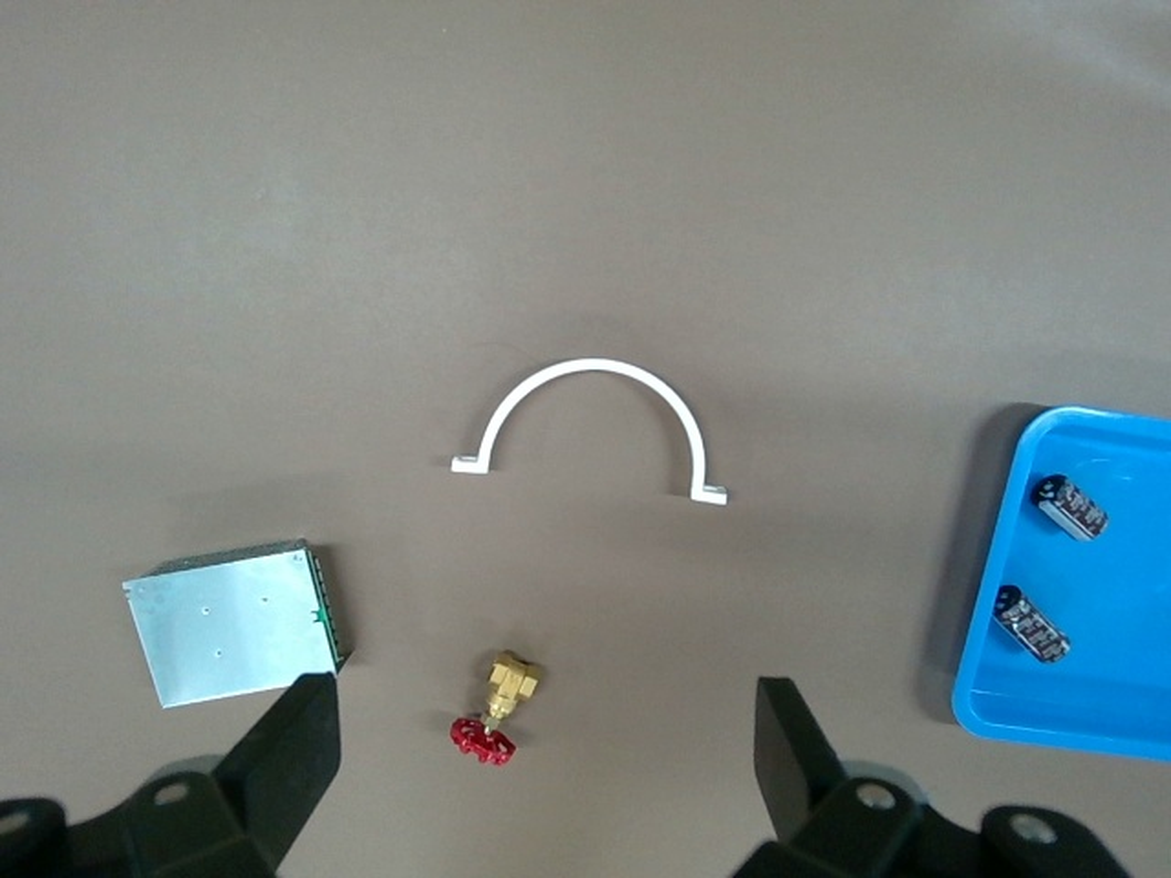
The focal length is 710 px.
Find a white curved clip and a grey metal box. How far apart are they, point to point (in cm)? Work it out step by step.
White curved clip: at (590, 366), depth ≈ 49.3 cm
Grey metal box: at (231, 619), depth ≈ 49.7 cm
Offset in the image plane ≈ 30.9 cm
Depth offset = 49.7 - 49.3 = 0.4 cm
Total distance = √(offset in the image plane² + depth offset²) = √(30.9² + 0.4²) = 30.9 cm
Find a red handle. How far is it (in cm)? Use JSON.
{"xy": [483, 741], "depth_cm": 52.7}
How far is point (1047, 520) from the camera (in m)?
0.550
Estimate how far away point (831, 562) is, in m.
0.550
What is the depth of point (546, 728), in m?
0.562
